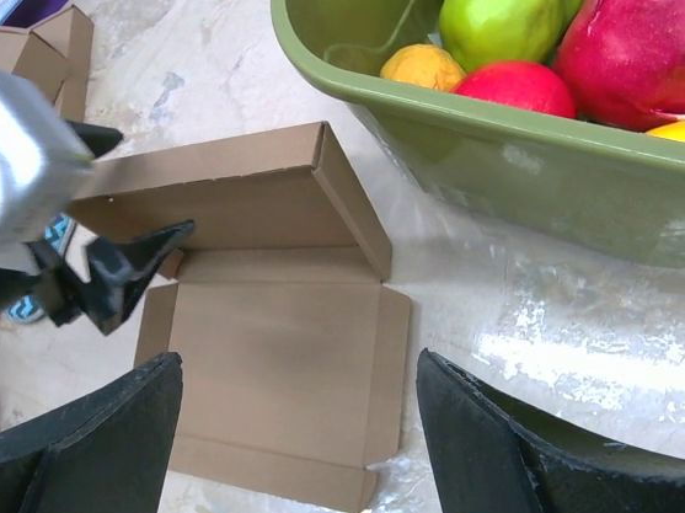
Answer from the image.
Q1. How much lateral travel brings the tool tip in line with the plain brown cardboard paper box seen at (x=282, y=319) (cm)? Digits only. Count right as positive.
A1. -1.4

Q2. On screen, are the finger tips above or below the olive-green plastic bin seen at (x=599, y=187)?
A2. below

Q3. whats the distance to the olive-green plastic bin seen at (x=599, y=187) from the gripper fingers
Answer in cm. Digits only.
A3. 14.5

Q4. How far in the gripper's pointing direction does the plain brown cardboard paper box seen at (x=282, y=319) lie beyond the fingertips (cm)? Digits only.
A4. 15.5

